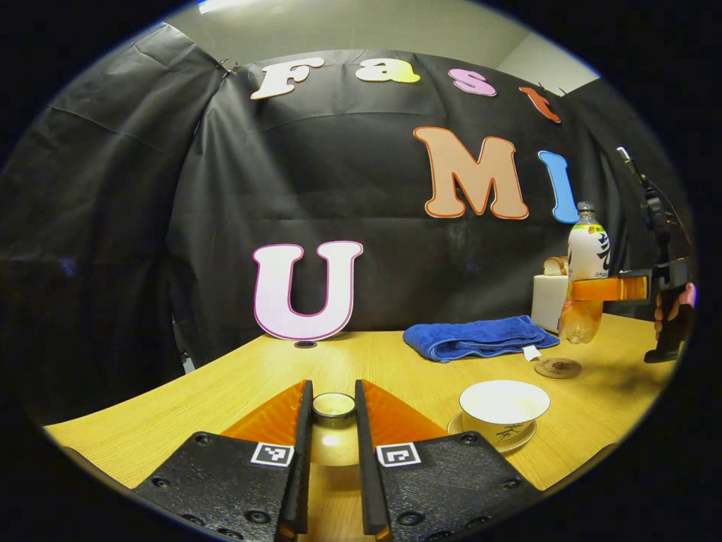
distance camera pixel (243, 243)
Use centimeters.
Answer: about 64.3 cm
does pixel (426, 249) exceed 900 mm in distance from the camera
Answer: no
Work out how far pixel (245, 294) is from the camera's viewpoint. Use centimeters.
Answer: about 64.2 cm
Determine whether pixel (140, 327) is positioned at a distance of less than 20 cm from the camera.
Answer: no
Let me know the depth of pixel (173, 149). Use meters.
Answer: about 0.545 m
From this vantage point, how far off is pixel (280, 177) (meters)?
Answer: about 0.637 m
